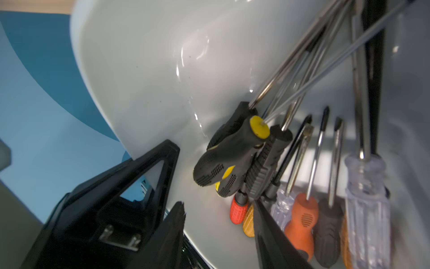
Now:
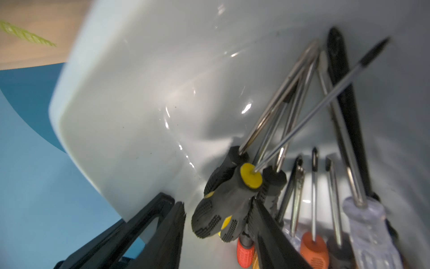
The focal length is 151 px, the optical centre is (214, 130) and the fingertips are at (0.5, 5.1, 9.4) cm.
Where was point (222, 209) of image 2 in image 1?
[225, 159]
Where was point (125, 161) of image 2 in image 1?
[139, 102]
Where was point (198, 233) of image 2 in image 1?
[199, 180]
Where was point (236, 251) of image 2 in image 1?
[230, 209]
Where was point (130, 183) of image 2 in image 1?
[141, 125]
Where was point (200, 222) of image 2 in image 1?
[203, 170]
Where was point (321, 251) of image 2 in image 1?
[312, 208]
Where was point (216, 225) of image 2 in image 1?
[219, 173]
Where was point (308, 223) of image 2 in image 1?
[303, 186]
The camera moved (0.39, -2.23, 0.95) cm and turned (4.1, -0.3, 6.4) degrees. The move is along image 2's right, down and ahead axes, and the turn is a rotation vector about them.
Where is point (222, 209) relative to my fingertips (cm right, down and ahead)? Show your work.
Same point in image 1: (225, 159)
Lens distortion: small
Corrected for the turn = (225, 159) rotated by (-4.1, 0.3, -6.4) degrees = (230, 169)
Shift in y = 169 - 209 = -40 px
Pixels from centre = 169 - 130 = 39 px
Depth = (focal length × move down - pixels from centre × move ahead) / shift = (151 × (-2.23) - 39 × 0.95) / (-40) = (-336.73 - 37.05) / (-40) = -373.78 / (-40) = 9.3 cm
Right of the camera ≈ 0.5 cm
Down from the camera ≈ 4.6 cm
Offset = (right, down, depth) - fingertips = (0.5, 4.6, 9.3) - (0.5, 5.1, 9.4) = (0.0, -0.5, -0.1) cm
Between the fingers? yes
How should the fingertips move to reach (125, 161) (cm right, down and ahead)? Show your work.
Same point in image 1: (139, 102)
Lens distortion: small, but non-square pixels can throw off triangulation
Depth ≈ 9.3 cm
Right of the camera ≈ -5.5 cm
Down from the camera ≈ 1.7 cm
Offset = (right, down, depth) - fingertips = (-5.5, 1.7, 9.3) - (0.5, 5.1, 9.4) = (-6.0, -3.4, -0.1) cm
Between the fingers? no
